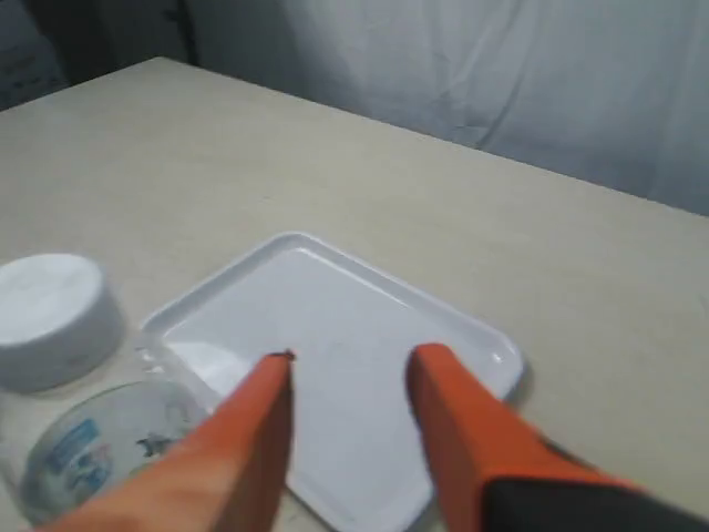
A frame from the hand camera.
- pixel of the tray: <342, 334>
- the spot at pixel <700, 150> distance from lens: 0.590 m.
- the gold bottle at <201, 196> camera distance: Not in frame.
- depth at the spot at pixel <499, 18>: 0.659 m.
